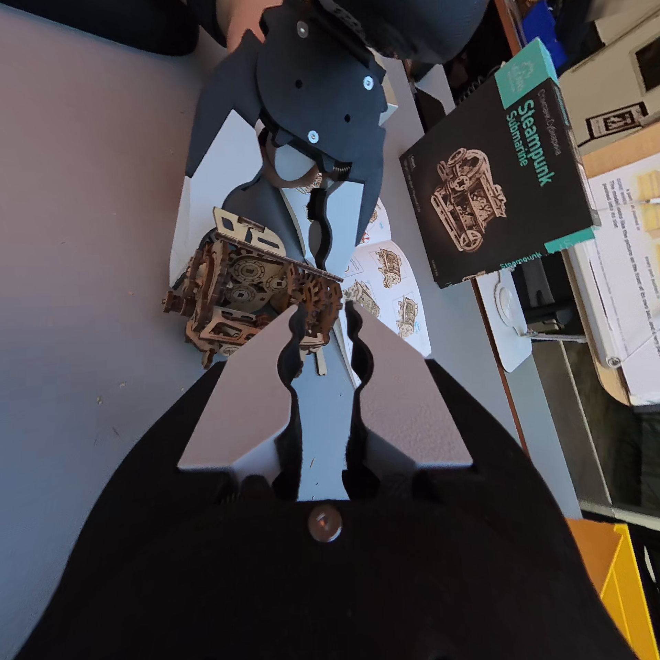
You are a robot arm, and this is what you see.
Prompt: Compare the depth of the spot at (563, 367) and the model near (250, 296); which is closer to the camera?
Response: The model near (250, 296).

Prompt: Compare the depth of the spot at (652, 415) and the spot at (578, 475); which is closer to the camera?
Response: The spot at (578, 475).

Prompt: Compare the depth of the spot at (488, 480) and the spot at (547, 262); which is closer to the camera?
Response: The spot at (488, 480).

Prompt: Compare the depth of the spot at (99, 136) and the spot at (6, 363); which is closer to the camera?
Response: The spot at (6, 363).

Prompt: What is the true 3D distance from the model near (250, 296) to the spot at (578, 475), in centimetres?
Response: ~417.6cm.

